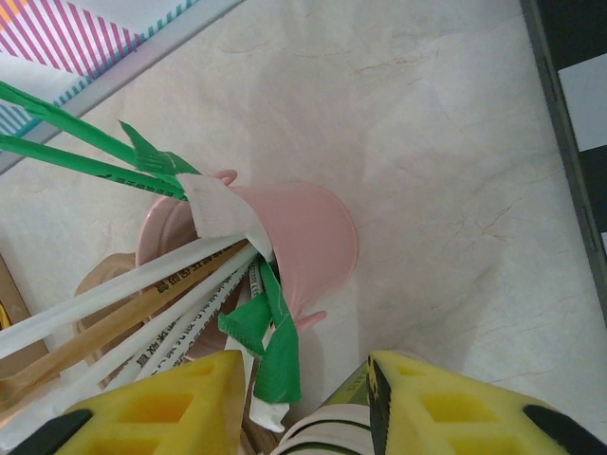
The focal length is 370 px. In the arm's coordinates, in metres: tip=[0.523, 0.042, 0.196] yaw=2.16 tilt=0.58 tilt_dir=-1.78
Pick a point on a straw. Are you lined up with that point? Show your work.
Straw: pixel (39, 326)
Spot straight below the gripper: (412, 265)
Gap right in the picture ≈ -0.159 m
Gap up in the picture ≈ -0.018 m
Picture right, in the arm's axes = (cos(yaw), sin(yaw)) = (cos(2.16), sin(2.16)) = (-0.556, 0.831)
Picture up, in the arm's axes = (-sin(yaw), cos(yaw)) = (-0.831, -0.556)
Move = gap right × picture right + gap up × picture up = -0.159 × (-0.556, 0.831) + (-0.018) × (-0.831, -0.556) = (0.103, -0.122) m
Target = tip + move = (0.523, 0.042) + (0.103, -0.122) = (0.626, -0.080) m
Distance to move = √(0.103² + (-0.122)²) = 0.160 m
Lined up (within 0.02 m)? 0.160 ≥ 0.02, so no
